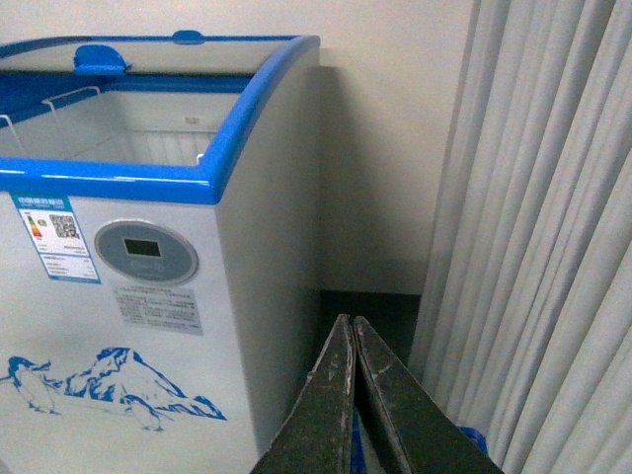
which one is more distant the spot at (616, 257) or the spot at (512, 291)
The spot at (512, 291)
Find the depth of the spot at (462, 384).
76.4 cm
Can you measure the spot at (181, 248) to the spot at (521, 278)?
44.2 cm
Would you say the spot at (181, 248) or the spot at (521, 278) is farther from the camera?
The spot at (521, 278)
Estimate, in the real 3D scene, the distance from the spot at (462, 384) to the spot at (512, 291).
28.8 cm
